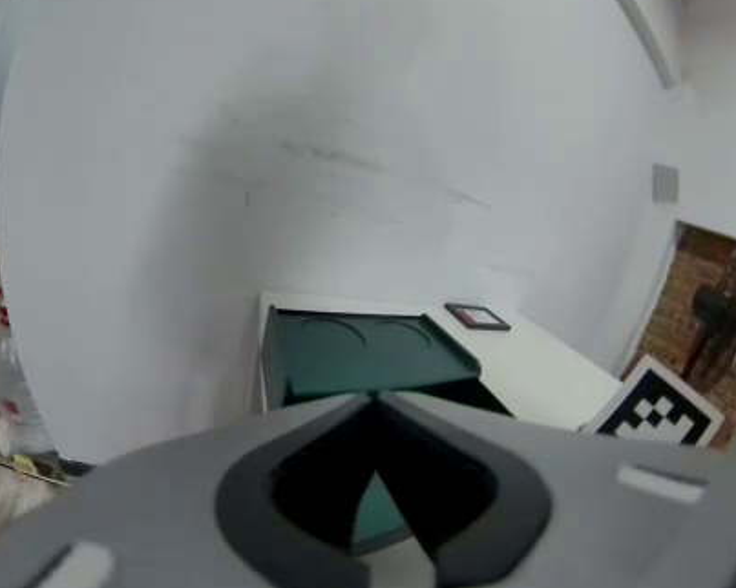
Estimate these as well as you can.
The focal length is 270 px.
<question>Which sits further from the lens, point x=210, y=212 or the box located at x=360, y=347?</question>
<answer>point x=210, y=212</answer>
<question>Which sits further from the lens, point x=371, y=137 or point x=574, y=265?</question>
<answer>point x=574, y=265</answer>
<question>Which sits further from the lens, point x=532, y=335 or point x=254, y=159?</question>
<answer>point x=532, y=335</answer>
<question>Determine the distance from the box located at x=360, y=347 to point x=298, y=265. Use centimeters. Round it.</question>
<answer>27</answer>
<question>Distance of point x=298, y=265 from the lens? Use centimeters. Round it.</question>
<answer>53</answer>
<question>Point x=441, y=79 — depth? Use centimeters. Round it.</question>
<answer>46</answer>
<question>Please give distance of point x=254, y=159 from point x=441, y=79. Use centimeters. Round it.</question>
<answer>41</answer>
